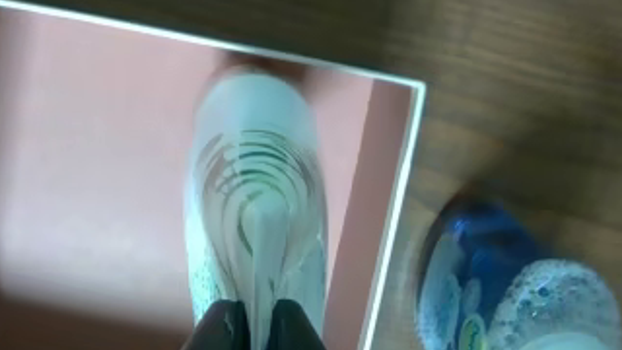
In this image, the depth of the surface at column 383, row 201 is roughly 0.24 m.
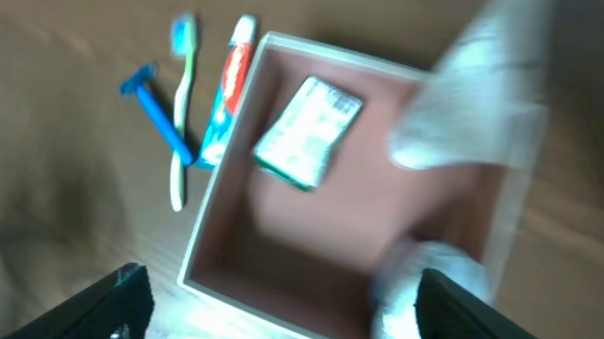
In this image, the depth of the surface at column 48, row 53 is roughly 0.39 m.
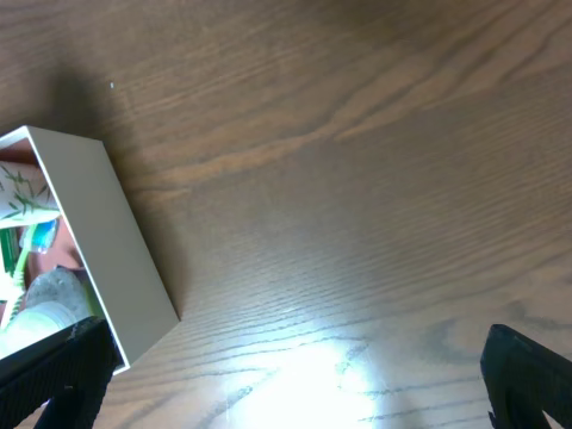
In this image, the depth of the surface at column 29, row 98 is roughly 0.37 m.
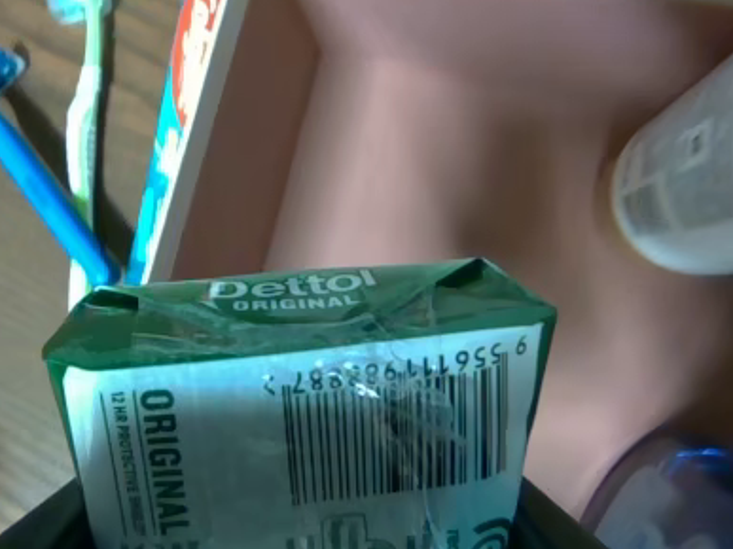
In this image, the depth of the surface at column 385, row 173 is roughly 0.23 m.
